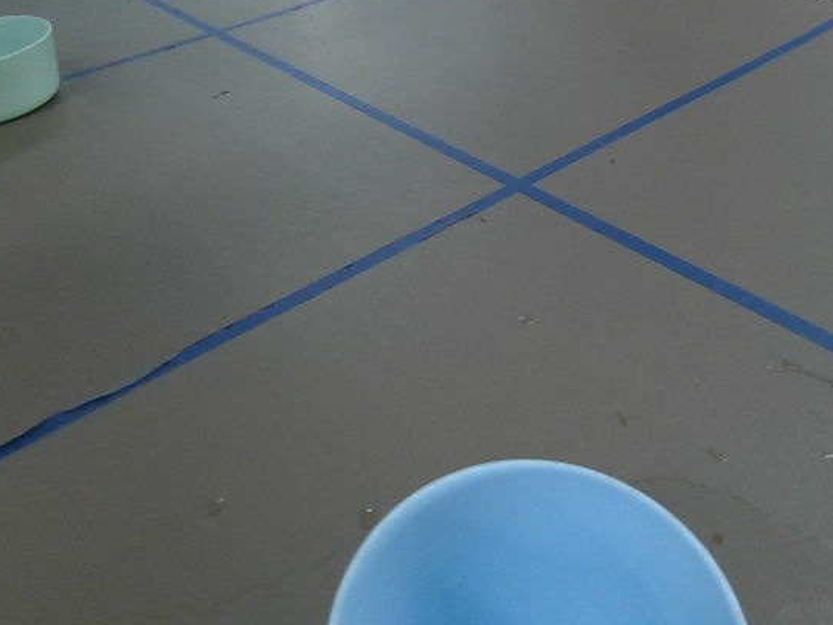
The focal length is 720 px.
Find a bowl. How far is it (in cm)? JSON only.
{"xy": [537, 566], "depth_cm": 17.6}
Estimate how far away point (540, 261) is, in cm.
35.1
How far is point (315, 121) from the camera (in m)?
0.493
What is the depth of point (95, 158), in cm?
47.5
